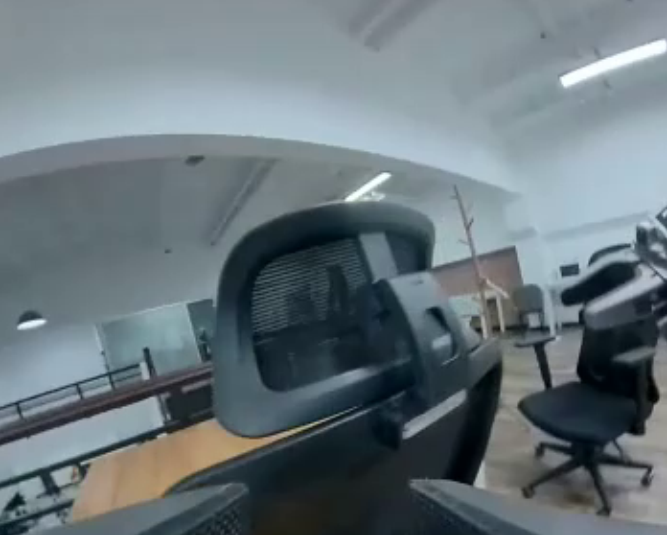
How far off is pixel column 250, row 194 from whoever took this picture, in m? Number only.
4.83
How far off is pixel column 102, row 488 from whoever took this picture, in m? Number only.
0.61
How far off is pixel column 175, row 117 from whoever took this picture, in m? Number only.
1.42
